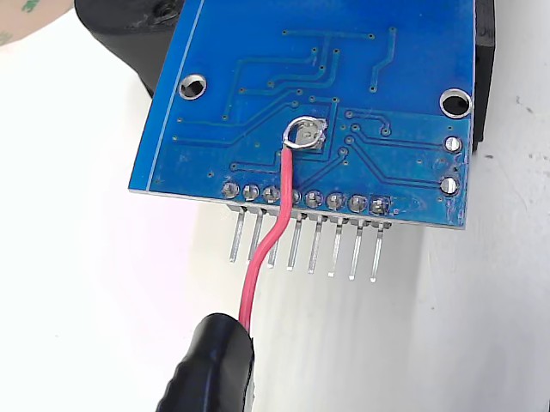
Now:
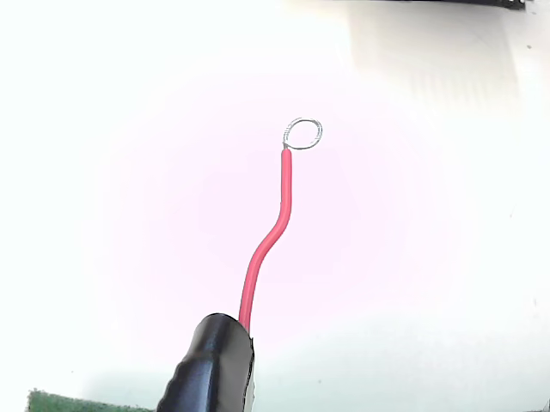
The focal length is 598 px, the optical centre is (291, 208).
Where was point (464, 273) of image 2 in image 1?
out of view
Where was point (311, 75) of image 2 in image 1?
[142, 252]
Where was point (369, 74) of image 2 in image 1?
[207, 259]
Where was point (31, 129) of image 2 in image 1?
out of view
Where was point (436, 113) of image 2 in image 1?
[278, 333]
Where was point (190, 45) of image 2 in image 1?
[38, 184]
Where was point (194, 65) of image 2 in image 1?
[38, 215]
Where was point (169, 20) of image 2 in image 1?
[27, 140]
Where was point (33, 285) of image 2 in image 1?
out of view
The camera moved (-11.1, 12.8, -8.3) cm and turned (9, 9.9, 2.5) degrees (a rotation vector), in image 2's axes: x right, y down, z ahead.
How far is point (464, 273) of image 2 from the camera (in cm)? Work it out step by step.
Same point in image 1: out of view, so can't triangulate
Estimated depth ≈ 24.7 cm
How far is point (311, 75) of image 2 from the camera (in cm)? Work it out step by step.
Same point in image 1: (142, 252)
Lens distortion: small
Corrected for the turn = (142, 252) rotated by (-9, -9.9, -2.5) degrees = (25, 364)
Shift in y = 364 - 75 = 289 px
Pixels from centre = 364 - 208 = 156 px
Depth = (focal length × move down - pixels from centre × move ahead) / shift = (598 × 12.8 - 156 × (-8.3)) / 289 = (7654.4 - (-1294.8)) / 289 = 8949.2 / 289 = 31.0 cm
